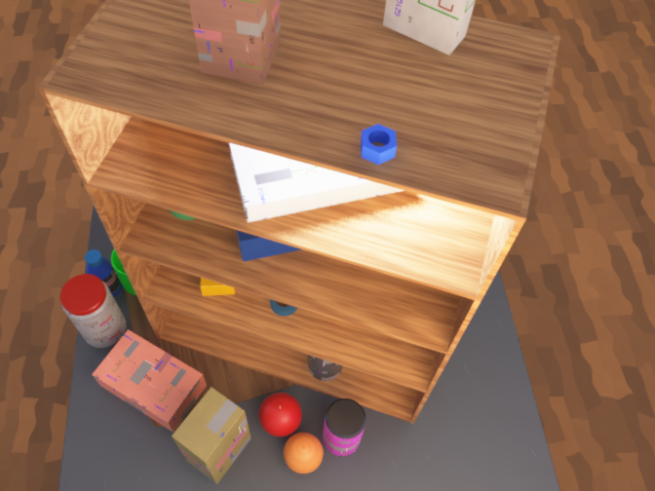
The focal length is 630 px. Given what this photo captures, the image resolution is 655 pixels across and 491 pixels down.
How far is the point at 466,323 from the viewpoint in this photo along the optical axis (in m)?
0.770

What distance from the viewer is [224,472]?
1.062m

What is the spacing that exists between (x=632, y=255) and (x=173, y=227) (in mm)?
1880

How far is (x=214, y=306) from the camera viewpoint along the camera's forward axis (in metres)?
1.050

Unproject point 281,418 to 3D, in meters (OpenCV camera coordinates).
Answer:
(-0.079, 0.293, 1.060)

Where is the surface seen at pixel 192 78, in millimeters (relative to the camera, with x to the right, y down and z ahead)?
(-142, -176, 656)

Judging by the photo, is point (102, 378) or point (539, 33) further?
point (102, 378)

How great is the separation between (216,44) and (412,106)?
0.207 metres

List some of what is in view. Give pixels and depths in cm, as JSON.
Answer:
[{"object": "ball", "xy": [303, 453], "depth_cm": 103.2}, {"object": "box", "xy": [212, 434], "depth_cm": 94.4}, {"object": "can", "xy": [343, 427], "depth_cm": 100.1}]

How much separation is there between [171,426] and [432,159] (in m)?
0.712

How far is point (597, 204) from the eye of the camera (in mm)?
2396

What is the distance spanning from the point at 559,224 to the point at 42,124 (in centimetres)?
205.6

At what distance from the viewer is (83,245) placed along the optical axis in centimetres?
221.3

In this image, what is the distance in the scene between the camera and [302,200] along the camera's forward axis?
0.750m

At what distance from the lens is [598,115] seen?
263.7 cm

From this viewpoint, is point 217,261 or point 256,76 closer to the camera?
point 256,76

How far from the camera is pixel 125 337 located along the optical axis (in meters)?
1.126

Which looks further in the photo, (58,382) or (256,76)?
(58,382)
